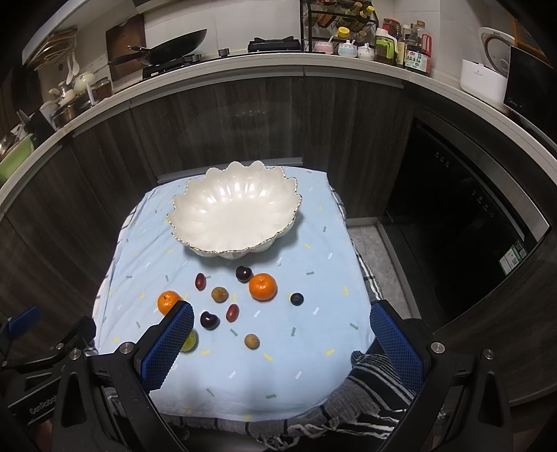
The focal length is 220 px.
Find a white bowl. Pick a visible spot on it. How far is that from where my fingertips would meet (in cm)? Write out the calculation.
Where the fingertips would meet: at (283, 299), depth ≈ 12.9 cm
White bowl: at (230, 214), depth ≈ 48.9 cm
Forward = object depth − fingertip depth = 48.9 − 12.9 = 36.0 cm
Right of the fingertips ≈ -11.8 cm
Down from the fingertips ≈ -9.6 cm
Total distance = √(forward² + right² + down²) = √(36.0² + (-11.8)² + (-9.6)²) = 39.1 cm
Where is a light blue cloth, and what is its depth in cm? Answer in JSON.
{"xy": [300, 361], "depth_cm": 28.4}
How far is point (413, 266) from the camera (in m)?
0.73
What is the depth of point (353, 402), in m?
0.19
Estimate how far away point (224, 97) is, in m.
0.55
